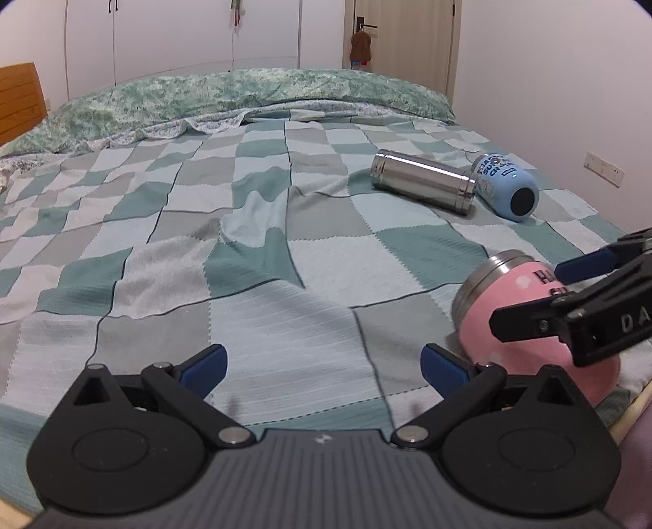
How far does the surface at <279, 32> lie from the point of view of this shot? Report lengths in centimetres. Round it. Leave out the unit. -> 153
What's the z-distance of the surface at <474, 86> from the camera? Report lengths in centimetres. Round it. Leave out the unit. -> 179
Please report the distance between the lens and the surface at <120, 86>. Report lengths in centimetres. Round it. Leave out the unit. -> 80
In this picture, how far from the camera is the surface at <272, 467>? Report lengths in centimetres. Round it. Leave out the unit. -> 5
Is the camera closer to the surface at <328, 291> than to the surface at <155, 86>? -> yes
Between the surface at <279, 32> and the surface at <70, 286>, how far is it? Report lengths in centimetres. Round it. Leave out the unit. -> 207
